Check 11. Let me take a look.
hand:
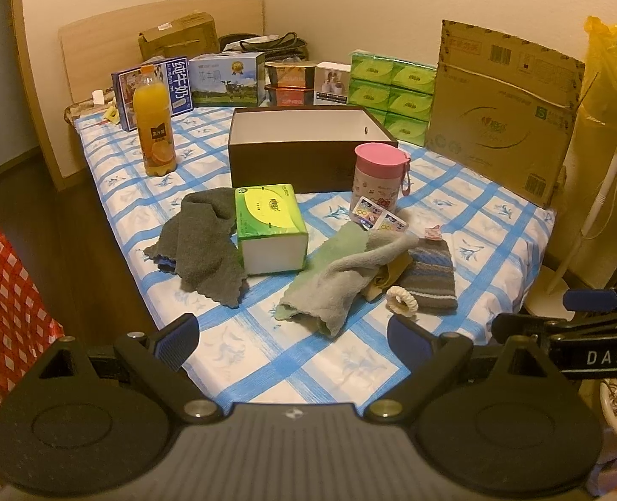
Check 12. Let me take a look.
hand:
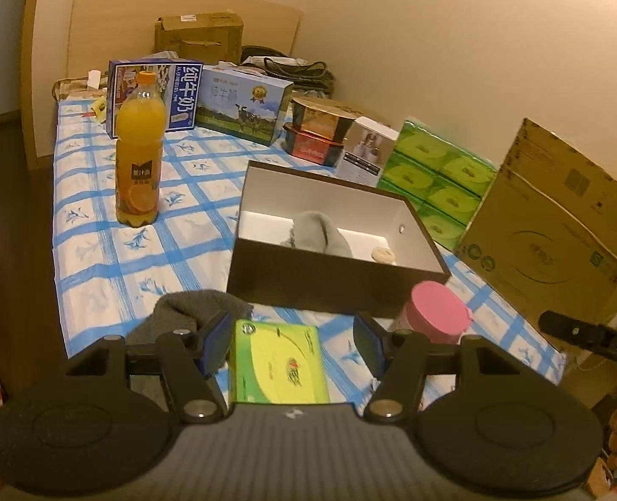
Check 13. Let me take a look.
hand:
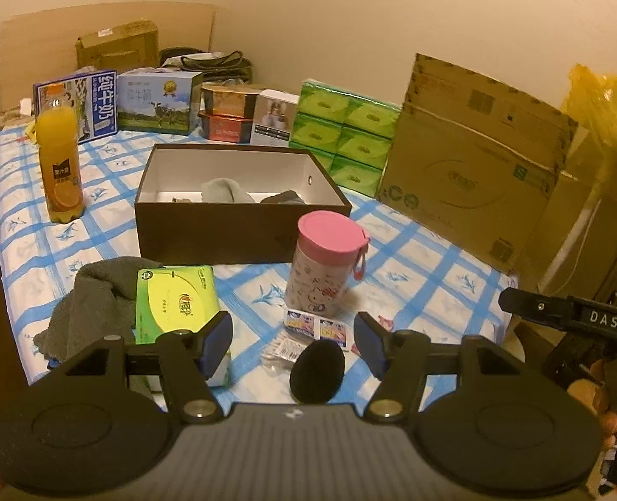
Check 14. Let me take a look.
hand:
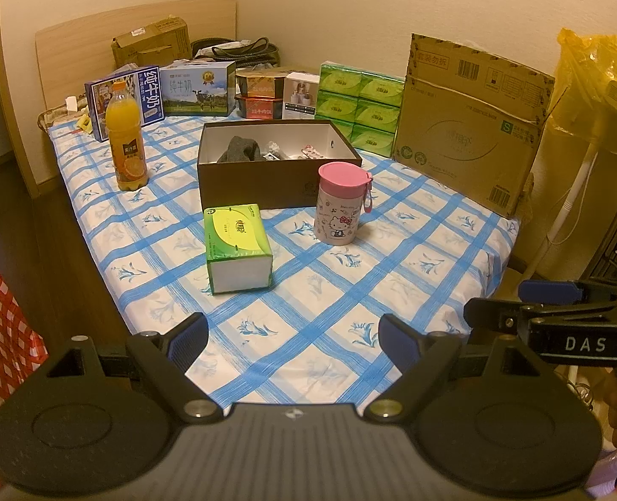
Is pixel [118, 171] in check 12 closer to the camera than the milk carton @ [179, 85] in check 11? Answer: Yes.
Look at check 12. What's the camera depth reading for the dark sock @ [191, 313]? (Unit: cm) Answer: 38.0 cm.
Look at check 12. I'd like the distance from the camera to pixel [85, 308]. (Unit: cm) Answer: 35.9 cm.
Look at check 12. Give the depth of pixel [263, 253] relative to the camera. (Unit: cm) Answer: 41.1 cm.
